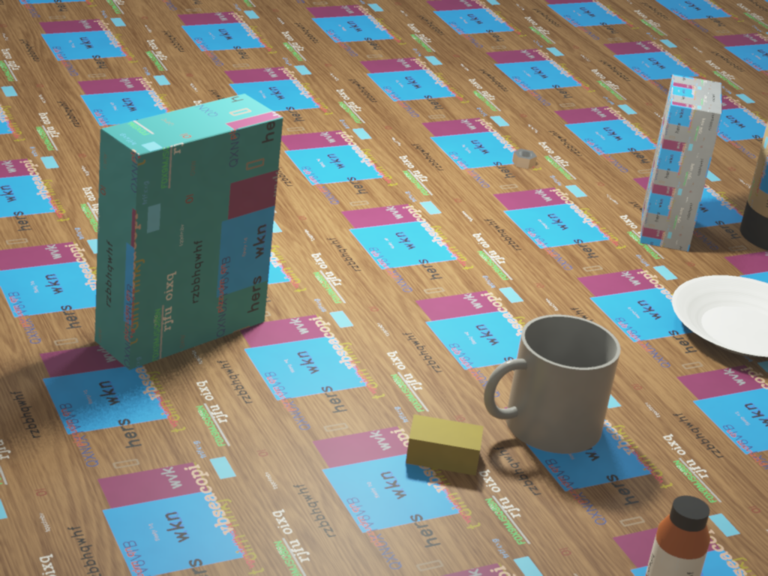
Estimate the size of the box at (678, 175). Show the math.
Real size ≈ 19.6 cm
Edge pixels: (662, 247), (700, 79)
Size in the image = √((700 - 662)² + (247 - 79)²) = 172 px
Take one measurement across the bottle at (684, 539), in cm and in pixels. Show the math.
Real size ≈ 4.2 cm
Edge pixels: (656, 532), (708, 546)
Size in the image = √((708 - 656)² + (546 - 532)²) = 54 px
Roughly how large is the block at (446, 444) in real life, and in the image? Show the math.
Real size ≈ 6.3 cm
Edge pixels: (409, 438), (479, 450)
Size in the image = √((479 - 409)² + (450 - 438)²) = 71 px
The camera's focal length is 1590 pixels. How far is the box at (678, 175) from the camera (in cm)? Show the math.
Depth = focal length · real size / size in the image = 1590 · 19.6 / 172 = 181.2 cm
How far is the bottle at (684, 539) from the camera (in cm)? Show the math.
Depth = focal length · real size / size in the image = 1590 · 4.2 / 54 = 123.7 cm
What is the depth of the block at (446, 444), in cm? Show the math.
Depth = focal length · real size / size in the image = 1590 · 6.3 / 71 = 141.1 cm
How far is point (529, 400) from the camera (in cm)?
145.8
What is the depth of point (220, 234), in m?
1.50
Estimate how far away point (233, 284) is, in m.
1.55
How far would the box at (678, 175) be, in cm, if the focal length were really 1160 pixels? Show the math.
Depth = focal length · real size / size in the image = 1160 · 19.6 / 172 = 132.2 cm
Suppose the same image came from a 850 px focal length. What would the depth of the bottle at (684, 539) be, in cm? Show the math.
Depth = focal length · real size / size in the image = 850 · 4.2 / 54 = 66.1 cm
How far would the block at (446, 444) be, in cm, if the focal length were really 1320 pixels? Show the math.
Depth = focal length · real size / size in the image = 1320 · 6.3 / 71 = 117.1 cm
